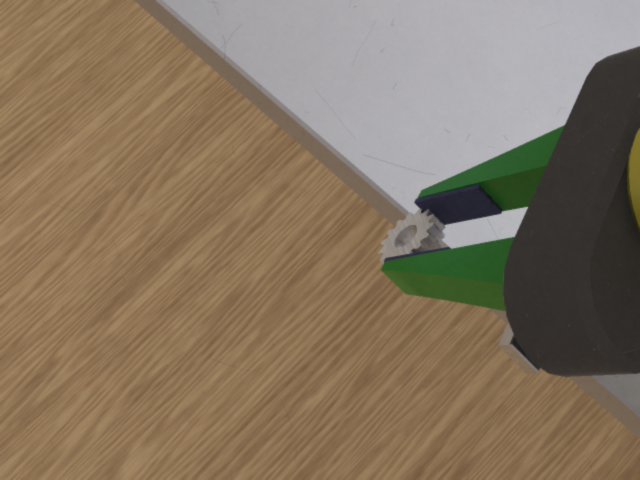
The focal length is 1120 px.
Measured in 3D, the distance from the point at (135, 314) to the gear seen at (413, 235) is 89.3cm.
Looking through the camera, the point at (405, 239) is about 46.8cm away.
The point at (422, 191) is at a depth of 46.7cm.
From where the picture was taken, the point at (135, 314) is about 131.9cm away.
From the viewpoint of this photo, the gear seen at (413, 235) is 46.8cm away.
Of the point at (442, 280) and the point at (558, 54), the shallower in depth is the point at (442, 280).
